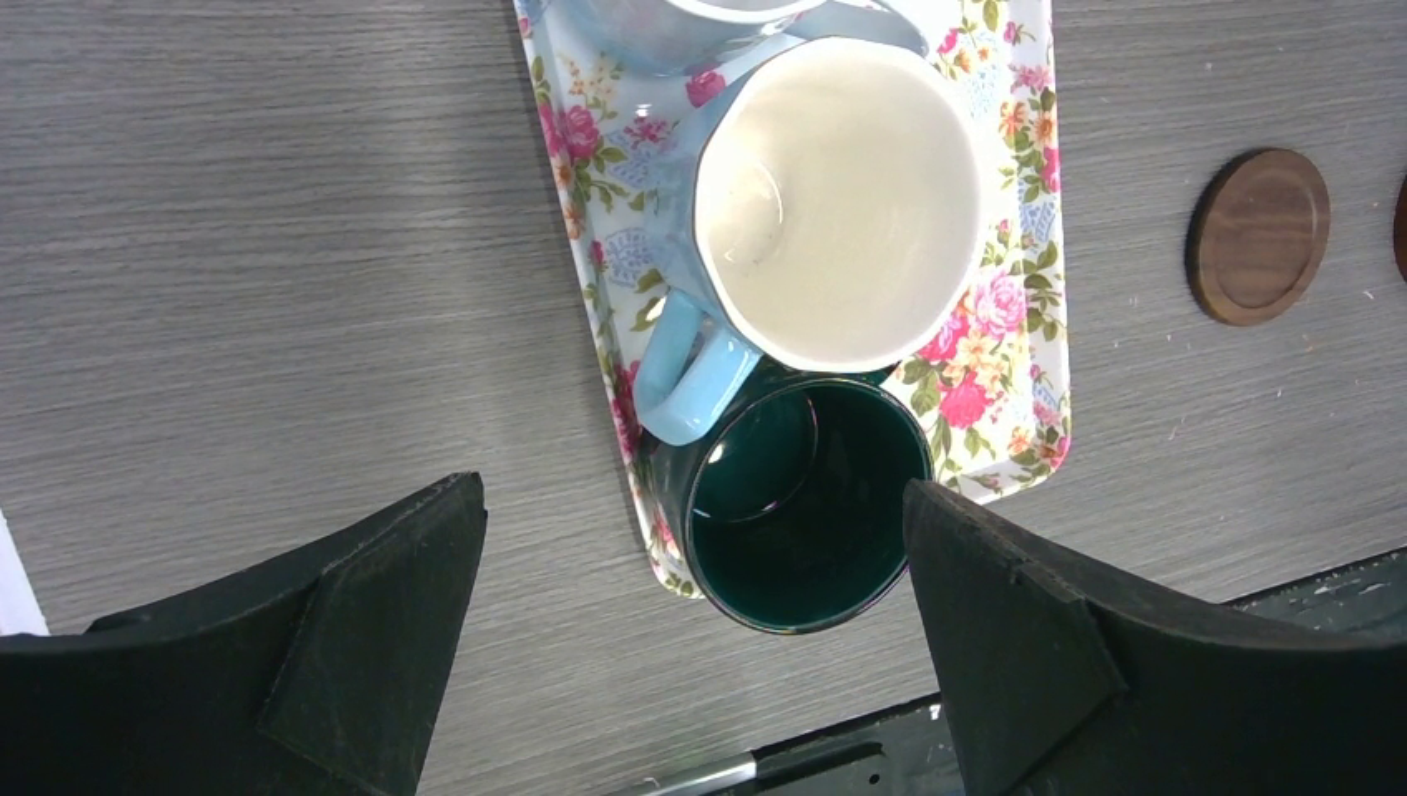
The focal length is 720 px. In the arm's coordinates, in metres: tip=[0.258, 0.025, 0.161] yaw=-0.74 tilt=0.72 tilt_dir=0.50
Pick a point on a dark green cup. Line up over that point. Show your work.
Dark green cup: pixel (778, 493)
Going straight down, the gripper lands at: (635, 424)
Error right in the picture ≈ 0.078 m
Error up in the picture ≈ -0.052 m
Picture right, in the arm's axes = (cos(yaw), sin(yaw)) = (cos(-0.74), sin(-0.74)) = (0.738, -0.674)
Picture up, in the arm's axes = (-sin(yaw), cos(yaw)) = (0.674, 0.738)
Move = error right · picture right + error up · picture up = 0.078 · (0.738, -0.674) + (-0.052) · (0.674, 0.738) = (0.023, -0.091) m
Goal = tip + move = (0.258, 0.025) + (0.023, -0.091) = (0.281, -0.066) m
Length of the move = √(0.023² + (-0.091)²) = 0.094 m
Lined up already (within 0.02 m)? 0.094 ≥ 0.02, so no
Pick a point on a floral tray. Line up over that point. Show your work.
Floral tray: pixel (979, 382)
Going straight down, the gripper lands at: (635, 424)
Error right in the picture ≈ 0.184 m
Error up in the picture ≈ -0.010 m (as if seen from straight overhead; perspective puts the point's pixel above the landing spot)
Picture right, in the arm's axes = (cos(yaw), sin(yaw)) = (cos(-0.74), sin(-0.74)) = (0.738, -0.674)
Picture up, in the arm's axes = (-sin(yaw), cos(yaw)) = (0.674, 0.738)
Move = error right · picture right + error up · picture up = 0.184 · (0.738, -0.674) + (-0.010) · (0.674, 0.738) = (0.129, -0.131) m
Goal = tip + move = (0.258, 0.025) + (0.129, -0.131) = (0.387, -0.106) m
Length of the move = √(0.129² + (-0.131)²) = 0.184 m
Lined up already (within 0.02 m)? 0.184 ≥ 0.02, so no
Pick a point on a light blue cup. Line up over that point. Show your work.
Light blue cup: pixel (818, 214)
Going straight down, the gripper lands at: (635, 424)
Error right in the picture ≈ 0.076 m
Error up in the picture ≈ 0.062 m
Picture right, in the arm's axes = (cos(yaw), sin(yaw)) = (cos(-0.74), sin(-0.74)) = (0.738, -0.674)
Picture up, in the arm's axes = (-sin(yaw), cos(yaw)) = (0.674, 0.738)
Move = error right · picture right + error up · picture up = 0.076 · (0.738, -0.674) + 0.062 · (0.674, 0.738) = (0.098, -0.005) m
Goal = tip + move = (0.258, 0.025) + (0.098, -0.005) = (0.356, 0.020) m
Length of the move = √(0.098² + (-0.005)²) = 0.098 m
Lined up already (within 0.02 m)? 0.098 ≥ 0.02, so no
